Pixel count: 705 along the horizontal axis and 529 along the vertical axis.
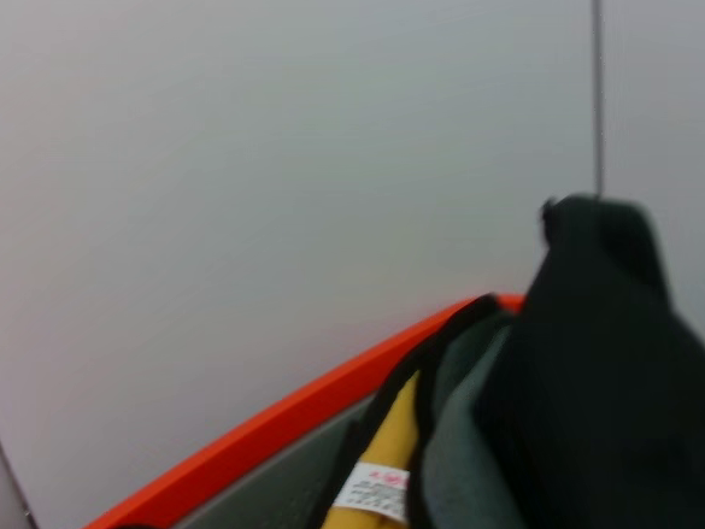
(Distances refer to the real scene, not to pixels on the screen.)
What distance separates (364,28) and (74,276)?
20.1cm

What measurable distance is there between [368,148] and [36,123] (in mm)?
179

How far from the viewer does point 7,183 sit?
13.21 inches

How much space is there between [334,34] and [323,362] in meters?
0.20

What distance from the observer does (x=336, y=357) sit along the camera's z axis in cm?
46.7

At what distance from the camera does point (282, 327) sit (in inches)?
17.24

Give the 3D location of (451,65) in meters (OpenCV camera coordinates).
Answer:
(0.059, -0.119, 0.441)

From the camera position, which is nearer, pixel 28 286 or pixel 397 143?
pixel 28 286

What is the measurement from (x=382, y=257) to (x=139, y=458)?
185mm

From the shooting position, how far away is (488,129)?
472mm

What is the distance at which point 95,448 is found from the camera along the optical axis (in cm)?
40.0

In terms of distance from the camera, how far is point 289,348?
44.6 centimetres

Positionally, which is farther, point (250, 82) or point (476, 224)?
point (476, 224)

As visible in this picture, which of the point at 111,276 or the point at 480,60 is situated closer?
the point at 111,276

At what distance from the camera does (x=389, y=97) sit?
1.397 ft

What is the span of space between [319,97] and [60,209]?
0.15 metres

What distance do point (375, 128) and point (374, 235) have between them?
66 mm

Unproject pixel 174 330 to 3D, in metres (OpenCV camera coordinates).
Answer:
(-0.097, 0.036, 0.401)

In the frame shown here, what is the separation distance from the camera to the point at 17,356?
0.36 meters

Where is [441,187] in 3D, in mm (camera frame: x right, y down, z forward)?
(57, -49, 468)

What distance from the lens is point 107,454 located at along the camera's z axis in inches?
15.96
